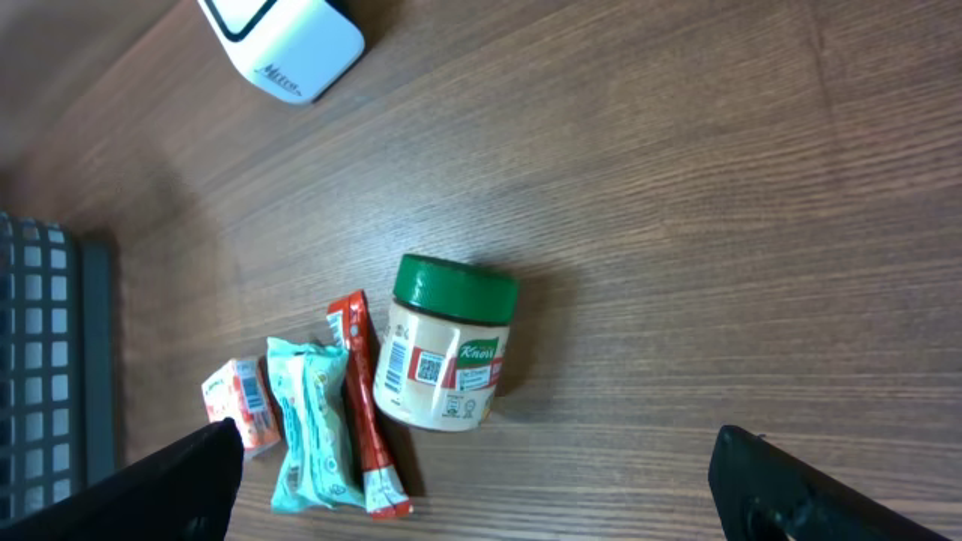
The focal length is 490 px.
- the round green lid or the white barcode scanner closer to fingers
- The round green lid.
